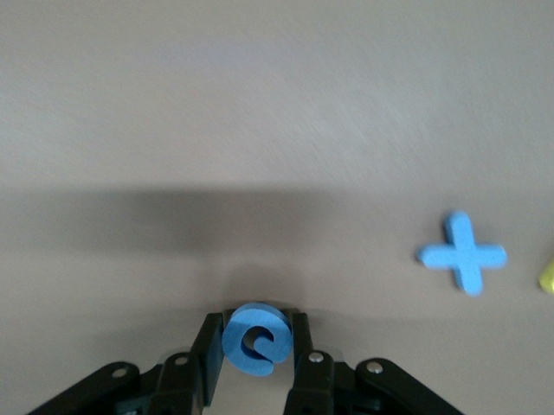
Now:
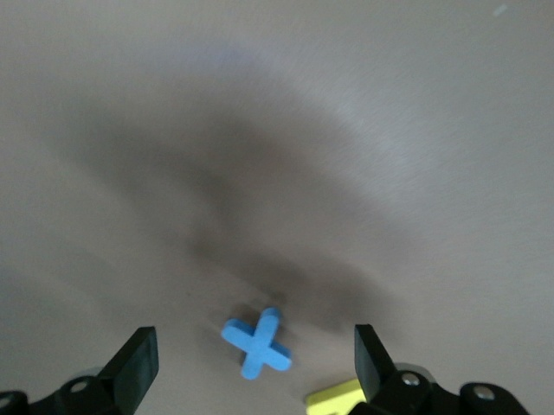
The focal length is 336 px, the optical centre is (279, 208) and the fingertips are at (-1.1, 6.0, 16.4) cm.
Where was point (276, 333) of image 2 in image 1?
[475, 232]
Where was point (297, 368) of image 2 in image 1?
[513, 258]
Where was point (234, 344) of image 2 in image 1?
[440, 268]
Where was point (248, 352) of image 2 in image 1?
[459, 267]
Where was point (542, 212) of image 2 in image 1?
out of view
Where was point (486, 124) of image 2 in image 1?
out of view
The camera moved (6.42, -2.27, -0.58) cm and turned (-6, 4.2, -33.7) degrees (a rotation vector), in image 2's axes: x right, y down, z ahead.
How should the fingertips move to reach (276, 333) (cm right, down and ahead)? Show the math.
In image 1: (475, 232)
Lens distortion: small
Corrected for the turn = (475, 232) rotated by (6, -4.2, 33.7) degrees = (408, 291)
Shift in x = 408 - 276 = 132 px
Pixels from centre = 408 - 279 = 129 px
Depth = (focal length × move right - pixels from centre × move ahead) / shift = (336 × 6.42 - 129 × (-0.58)) / 132 = (2157.12 - (-74.82)) / 132 = 2231.94 / 132 = 16.9 cm
Right of the camera = (x - centre x) × depth / focal length = (276 - 279) × 16.9 / 336 = -0.2 cm
Down from the camera = (y - centre y) × depth / focal length = (333 - 208) × 16.9 / 336 = 6.3 cm
From the fingertips = (right, down, depth) - fingertips = (-0.2, 6.3, 16.9) - (-1.1, 6.0, 16.4) = (0.9, 0.3, 0.5) cm
Between the fingers? yes
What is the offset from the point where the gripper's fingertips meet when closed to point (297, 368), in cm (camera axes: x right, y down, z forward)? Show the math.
In image 1: (513, 258)
Lens distortion: small
Corrected for the turn = (513, 258) rotated by (6, -4.2, 33.7) degrees = (422, 329)
Shift in x = 422 - 297 = 125 px
Pixels from centre = 422 - 279 = 143 px
Depth = (focal length × move right - pixels from centre × move ahead) / shift = (336 × 6.42 - 143 × (-0.58)) / 125 = (2157.12 - (-82.94)) / 125 = 2240.06 / 125 = 17.9 cm
Right of the camera = (x - centre x) × depth / focal length = (297 - 279) × 17.9 / 336 = 1.0 cm
Down from the camera = (y - centre y) × depth / focal length = (368 - 208) × 17.9 / 336 = 8.5 cm
From the fingertips = (right, down, depth) - fingertips = (1.0, 8.5, 17.9) - (-1.1, 6.0, 16.4) = (2.1, 2.5, 1.5) cm
Between the fingers? no
